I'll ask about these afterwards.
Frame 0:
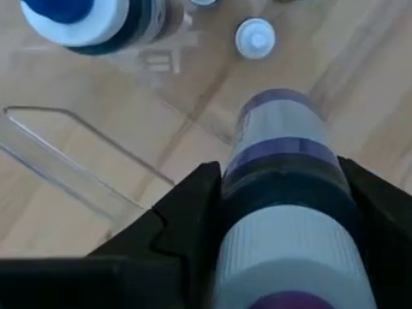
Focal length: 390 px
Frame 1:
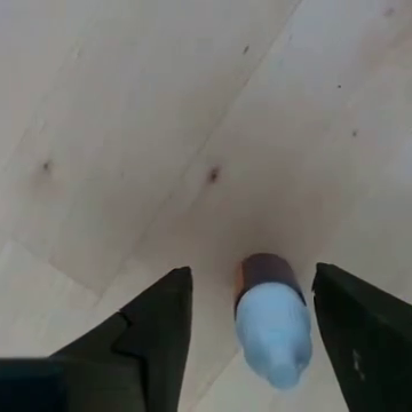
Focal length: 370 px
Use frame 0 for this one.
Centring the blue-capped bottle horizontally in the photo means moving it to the right.
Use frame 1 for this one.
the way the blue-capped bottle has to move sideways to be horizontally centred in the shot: left.
